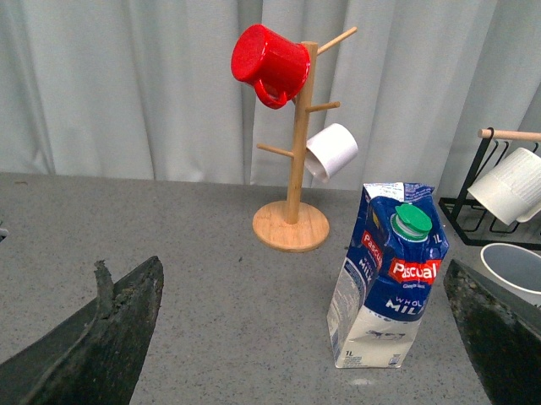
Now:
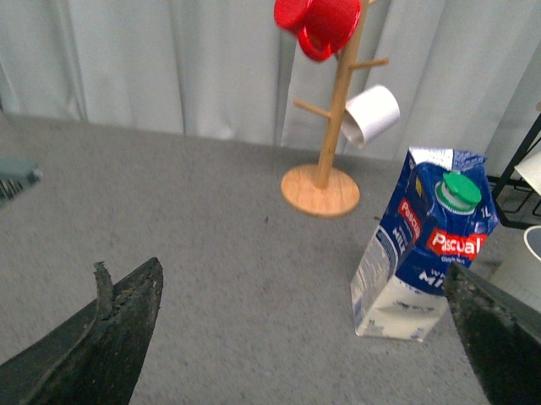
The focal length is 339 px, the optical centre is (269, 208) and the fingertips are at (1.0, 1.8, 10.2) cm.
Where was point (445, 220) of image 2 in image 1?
[402, 249]
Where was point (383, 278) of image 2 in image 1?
[355, 309]
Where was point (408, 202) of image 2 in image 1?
[369, 234]
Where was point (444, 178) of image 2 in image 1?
[396, 210]
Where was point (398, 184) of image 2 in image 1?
[358, 217]
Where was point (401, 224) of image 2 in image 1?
[366, 255]
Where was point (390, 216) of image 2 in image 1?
[355, 247]
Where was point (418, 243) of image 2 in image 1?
[381, 273]
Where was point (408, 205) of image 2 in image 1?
[370, 236]
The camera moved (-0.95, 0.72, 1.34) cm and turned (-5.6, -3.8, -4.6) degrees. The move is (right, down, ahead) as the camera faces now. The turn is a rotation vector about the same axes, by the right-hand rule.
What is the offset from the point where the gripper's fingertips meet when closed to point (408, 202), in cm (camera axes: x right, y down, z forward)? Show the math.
In image 1: (369, 234)
Lens distortion: small
Without the rotation = (369, 234) rotated by (5.6, 3.8, 4.6) degrees = (392, 210)
Shift in x = 392 - 408 = -16 px
Pixels from centre = 392 - 269 = 123 px
Depth = (focal length * move right - pixels from centre * move ahead) / shift = (339 * (-0.95) - 123 * 1.34) / (-16) = (-322.05 - 164.82) / (-16) = -486.87 / (-16) = 30.4 cm
Right of the camera = (x - centre x) * depth / focal length = (408 - 269) * 30.4 / 339 = 12.5 cm
Down from the camera = (y - centre y) * depth / focal length = (202 - 208) * 30.4 / 339 = -0.5 cm
Offset = (right, down, depth) - fingertips = (12.5, -0.5, 30.4) - (1.0, 1.8, 10.2) = (11.5, -2.3, 20.2) cm
Would the fingertips close on that exact spot? no
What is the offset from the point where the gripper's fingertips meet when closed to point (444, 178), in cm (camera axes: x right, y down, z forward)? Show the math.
In image 1: (396, 210)
Lens distortion: small
Without the rotation = (396, 210) rotated by (5.6, 3.8, 4.6) degrees = (423, 188)
Shift in x = 423 - 444 = -21 px
Pixels from centre = 423 - 269 = 154 px
Depth = (focal length * move right - pixels from centre * move ahead) / shift = (339 * (-0.95) - 154 * 1.34) / (-21) = (-322.05 - 206.36) / (-21) = -528.41 / (-21) = 25.2 cm
Right of the camera = (x - centre x) * depth / focal length = (444 - 269) * 25.2 / 339 = 13.0 cm
Down from the camera = (y - centre y) * depth / focal length = (178 - 208) * 25.2 / 339 = -2.2 cm
Offset = (right, down, depth) - fingertips = (13.0, -2.2, 25.2) - (1.0, 1.8, 10.2) = (12.0, -4.0, 15.0) cm
Would the fingertips close on that exact spot? no
